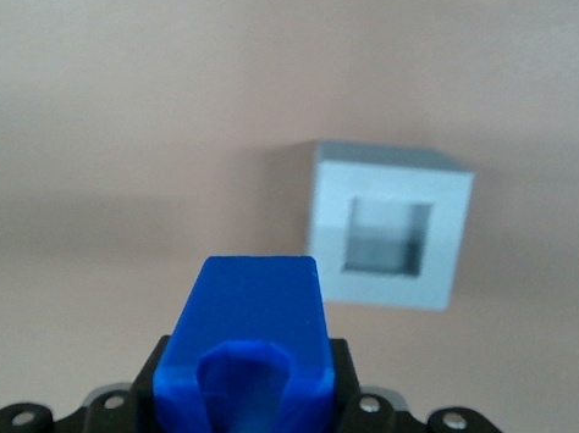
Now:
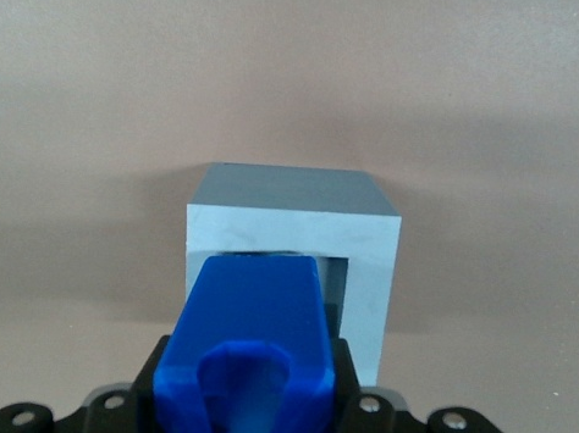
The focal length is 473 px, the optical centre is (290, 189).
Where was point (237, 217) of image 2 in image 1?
[356, 171]
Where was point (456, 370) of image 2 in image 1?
[503, 315]
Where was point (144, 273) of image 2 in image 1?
[259, 226]
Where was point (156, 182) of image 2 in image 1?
[275, 154]
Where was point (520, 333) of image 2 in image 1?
[557, 286]
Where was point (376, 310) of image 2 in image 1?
[452, 244]
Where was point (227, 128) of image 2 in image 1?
[331, 113]
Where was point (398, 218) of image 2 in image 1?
[469, 175]
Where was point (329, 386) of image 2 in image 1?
on the gripper
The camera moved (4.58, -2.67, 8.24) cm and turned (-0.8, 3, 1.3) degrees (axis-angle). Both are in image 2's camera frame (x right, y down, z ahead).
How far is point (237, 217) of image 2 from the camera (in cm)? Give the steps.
Match in image 1: (356, 171)
Lens distortion: small
With the camera's turn undone = (356, 171) rotated by (0.8, -3, -1.3) degrees = (330, 163)
Parallax in x = 330 - 237 = 93 px
Pixels from centre = 330 - 290 = 40 px
Depth = (focal length * move right - pixels from centre * move ahead) / parallax = (473 * 4.58 - 40 * 8.24) / 93 = (2166.34 - 329.6) / 93 = 1836.74 / 93 = 19.7 cm
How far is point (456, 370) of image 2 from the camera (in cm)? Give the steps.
Match in image 1: (503, 315)
Lens distortion: small
With the camera's turn undone = (503, 315) rotated by (0.8, -3, -1.3) degrees = (476, 301)
Parallax in y = 301 - 370 = -69 px
Pixels from centre = 301 - 189 = 112 px
Depth = (focal length * move down - pixels from centre * move ahead) / parallax = (473 * (-2.67) - 112 * 8.24) / (-69) = (-1262.91 - 922.88) / (-69) = -2185.79 / (-69) = 31.7 cm
